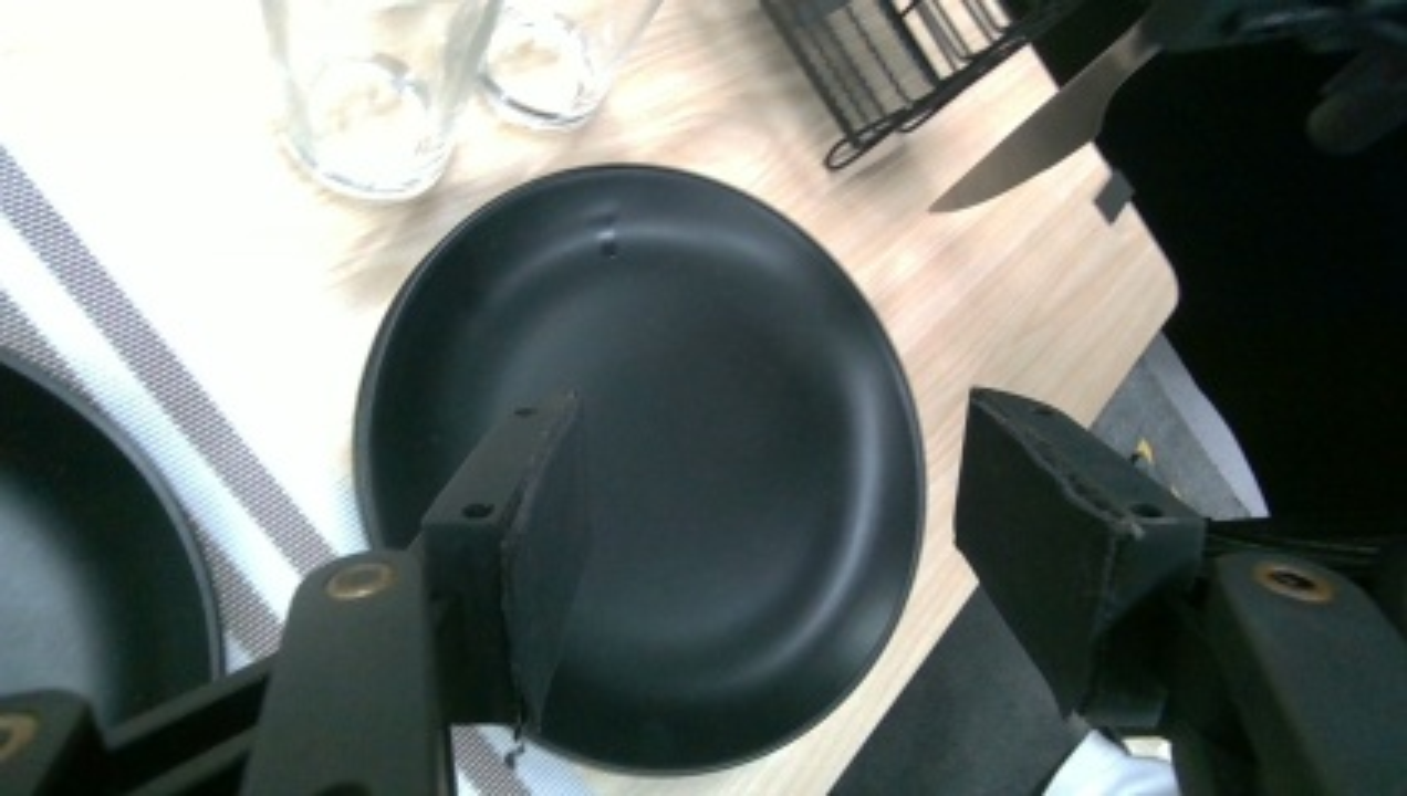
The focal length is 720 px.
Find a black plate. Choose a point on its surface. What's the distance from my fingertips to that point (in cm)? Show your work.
Where the fingertips would meet: pixel (765, 446), depth ≈ 11.4 cm
Black plate: pixel (622, 286), depth ≈ 27.4 cm
Ahead = object depth − fingertip depth = 27.4 − 11.4 = 16.0 cm
Right of the fingertips ≈ -4.1 cm
Down from the fingertips ≈ -5.0 cm
Distance = √(ahead² + right² + down²) = √(16.0² + (-4.1)² + (-5.0)²) = 17.3 cm
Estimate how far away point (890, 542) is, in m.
0.288
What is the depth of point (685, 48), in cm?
34.2
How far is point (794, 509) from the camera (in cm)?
28.8
